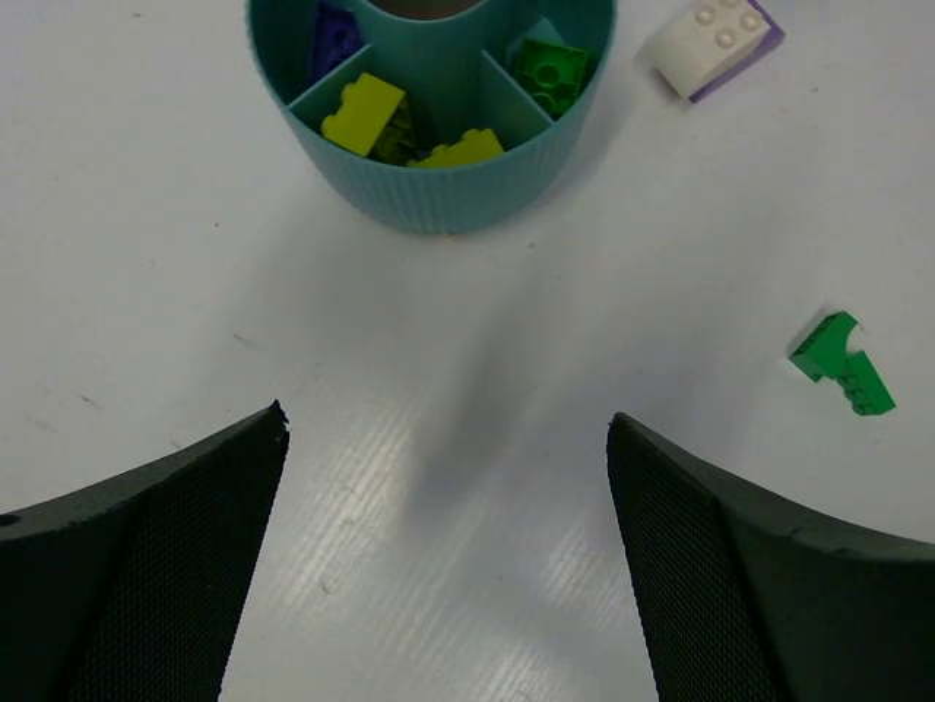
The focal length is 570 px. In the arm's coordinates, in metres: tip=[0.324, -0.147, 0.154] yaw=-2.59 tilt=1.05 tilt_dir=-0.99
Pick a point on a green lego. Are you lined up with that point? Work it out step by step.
Green lego: pixel (820, 357)
Where the gripper would land if lowered vertically: (467, 437)
Error right in the picture ≈ 0.176 m
Error up in the picture ≈ 0.041 m
Picture right, in the arm's axes = (cos(yaw), sin(yaw)) = (cos(-2.59), sin(-2.59)) = (-0.852, -0.524)
Picture up, in the arm's axes = (-sin(yaw), cos(yaw)) = (0.524, -0.852)
Move = error right × picture right + error up × picture up = 0.176 × (-0.852, -0.524) + 0.041 × (0.524, -0.852) = (-0.128, -0.127) m
New position = tip + move = (0.324, -0.147) + (-0.128, -0.127) = (0.196, -0.274) m
Distance to move = √((-0.128)² + (-0.127)²) = 0.180 m
Lined up (within 0.02 m)? 0.180 ≥ 0.02, so no
